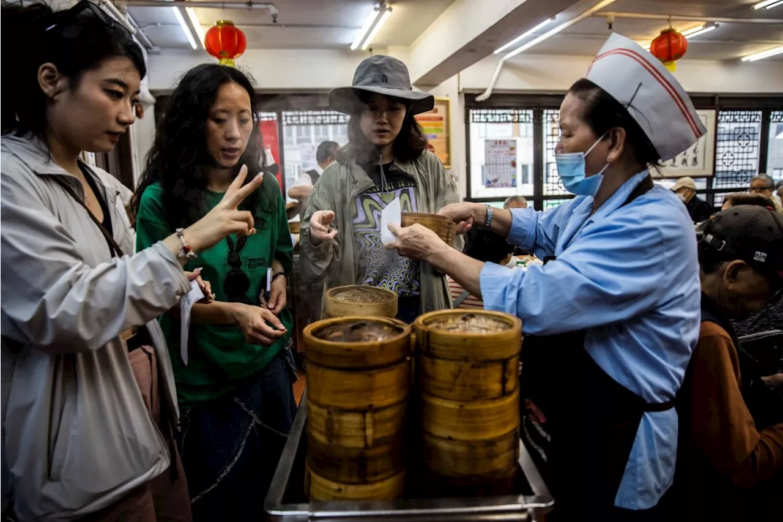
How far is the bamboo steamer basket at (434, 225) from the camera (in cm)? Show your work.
Opposite edges: (401, 213), (455, 235)
Actual span ≈ 20.4 cm
Span in pixels = sqrt((455 - 401)^2 + (235 - 213)^2) = 58 px
Focal length ≈ 500 px
Distance = focal length * actual span / span in pixels = 500 * 20.4 / 58 = 175.9 cm
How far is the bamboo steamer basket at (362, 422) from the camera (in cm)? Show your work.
Opposite edges: (306, 425), (402, 426)
Actual span ≈ 20.6 cm
Span in pixels = sqrt((402 - 306)^2 + (426 - 425)^2) = 96 px
Distance = focal length * actual span / span in pixels = 500 * 20.6 / 96 = 107.3 cm
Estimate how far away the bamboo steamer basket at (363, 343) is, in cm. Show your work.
Opposite edges: (303, 343), (410, 343)
Actual span ≈ 23.6 cm
Span in pixels = 410 - 303 = 107 px
Distance = focal length * actual span / span in pixels = 500 * 23.6 / 107 = 110.3 cm
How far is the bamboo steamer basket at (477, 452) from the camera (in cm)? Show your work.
Opposite edges: (423, 457), (519, 453)
Actual span ≈ 21.2 cm
Span in pixels = sqrt((519 - 423)^2 + (457 - 453)^2) = 96 px
Distance = focal length * actual span / span in pixels = 500 * 21.2 / 96 = 110.4 cm
